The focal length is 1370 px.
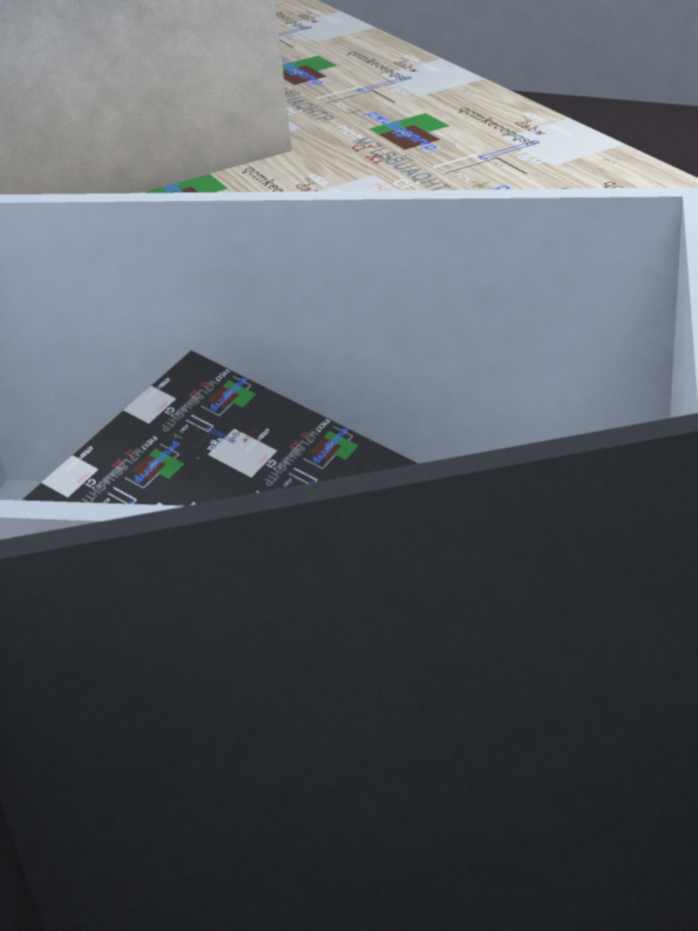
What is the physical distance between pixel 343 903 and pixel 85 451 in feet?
0.846

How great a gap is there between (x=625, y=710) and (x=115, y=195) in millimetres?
377

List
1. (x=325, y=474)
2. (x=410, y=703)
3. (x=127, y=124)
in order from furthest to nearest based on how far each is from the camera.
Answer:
(x=127, y=124) > (x=325, y=474) > (x=410, y=703)

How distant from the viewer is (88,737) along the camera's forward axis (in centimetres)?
37.8

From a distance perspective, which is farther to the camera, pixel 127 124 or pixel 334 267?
pixel 127 124

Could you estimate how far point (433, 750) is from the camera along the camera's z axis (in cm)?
40.8

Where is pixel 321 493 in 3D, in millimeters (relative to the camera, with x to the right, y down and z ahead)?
(-7, 7, 352)

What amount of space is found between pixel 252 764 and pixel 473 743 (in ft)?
0.220

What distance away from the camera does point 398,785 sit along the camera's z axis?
0.413 meters

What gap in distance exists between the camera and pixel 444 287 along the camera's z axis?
2.141 feet

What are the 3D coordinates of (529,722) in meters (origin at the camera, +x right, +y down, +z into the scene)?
(0.054, 0.077, 0.409)

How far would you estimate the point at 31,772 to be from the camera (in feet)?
1.251

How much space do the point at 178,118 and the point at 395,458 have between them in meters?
0.556

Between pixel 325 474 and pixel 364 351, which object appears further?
pixel 364 351

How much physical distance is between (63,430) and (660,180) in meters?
0.529

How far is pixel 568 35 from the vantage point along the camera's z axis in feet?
12.035

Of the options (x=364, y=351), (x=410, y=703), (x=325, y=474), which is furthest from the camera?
(x=364, y=351)

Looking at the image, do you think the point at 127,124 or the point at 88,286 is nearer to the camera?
the point at 88,286

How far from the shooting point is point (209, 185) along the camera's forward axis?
110.3 centimetres

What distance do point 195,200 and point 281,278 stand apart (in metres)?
0.055

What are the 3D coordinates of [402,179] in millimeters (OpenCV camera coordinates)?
(42, -226, 1079)

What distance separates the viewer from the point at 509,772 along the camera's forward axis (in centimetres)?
41.9

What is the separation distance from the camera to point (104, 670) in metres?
0.366
